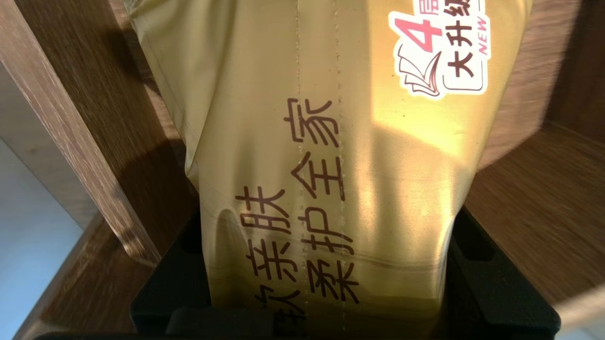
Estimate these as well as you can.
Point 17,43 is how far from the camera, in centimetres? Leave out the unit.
10.3

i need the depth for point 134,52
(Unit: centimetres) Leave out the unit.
16.3

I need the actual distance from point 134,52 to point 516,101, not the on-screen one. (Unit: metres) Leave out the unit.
0.237

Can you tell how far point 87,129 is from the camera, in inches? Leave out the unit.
4.6

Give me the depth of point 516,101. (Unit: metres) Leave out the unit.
0.206

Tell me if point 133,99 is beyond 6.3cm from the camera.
Yes.

